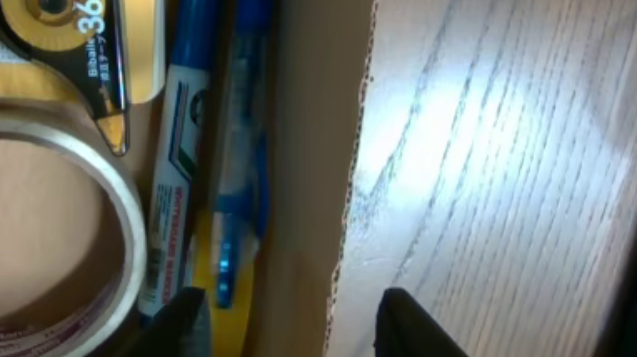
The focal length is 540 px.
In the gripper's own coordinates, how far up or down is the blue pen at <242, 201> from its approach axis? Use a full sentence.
The up/down offset of the blue pen at <242, 201> from the tool axis, in the end effector's frame, is 3.5 cm down.

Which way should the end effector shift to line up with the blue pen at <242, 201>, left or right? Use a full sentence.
In this image, the blue pen at <242, 201> sits on the gripper's left.

